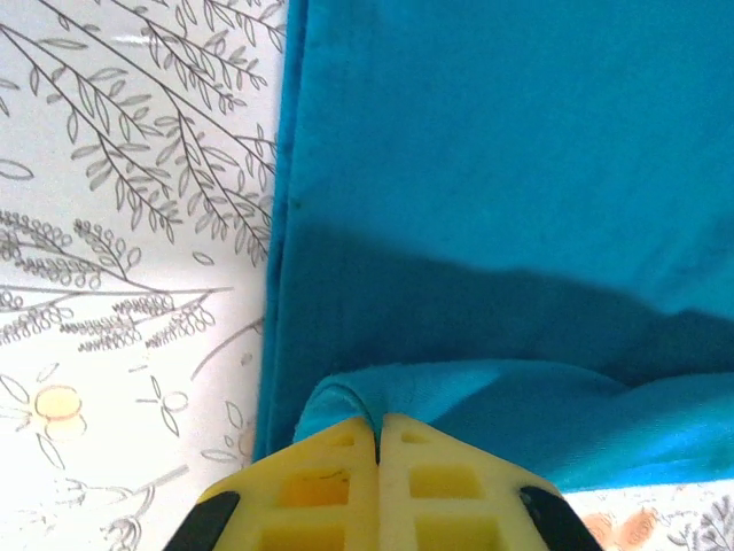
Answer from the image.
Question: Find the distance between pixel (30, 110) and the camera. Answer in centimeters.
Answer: About 10.3 centimeters

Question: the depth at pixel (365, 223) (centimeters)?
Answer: About 14.0 centimeters

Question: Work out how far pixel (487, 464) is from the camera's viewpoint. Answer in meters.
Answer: About 0.070 meters

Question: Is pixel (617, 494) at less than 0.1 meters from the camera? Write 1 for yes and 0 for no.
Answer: 0

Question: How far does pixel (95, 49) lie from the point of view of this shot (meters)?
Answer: About 0.104 meters

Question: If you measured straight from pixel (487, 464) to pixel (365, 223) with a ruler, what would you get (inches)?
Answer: About 3.4 inches

